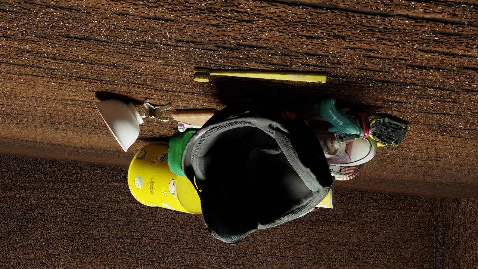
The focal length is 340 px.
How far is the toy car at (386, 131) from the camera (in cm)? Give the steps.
Opposite edges: (370, 130), (406, 130)
Actual size ≈ 7.0 cm
Size in the image = 406 - 370 = 36 px
Distance = focal length * actual size / size in the image = 340 * 7.0 / 36 = 66.1 cm
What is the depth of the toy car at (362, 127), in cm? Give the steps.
Opposite edges: (334, 131), (371, 131)
Actual size ≈ 7.0 cm
Size in the image = 371 - 334 = 37 px
Distance = focal length * actual size / size in the image = 340 * 7.0 / 37 = 64.3 cm
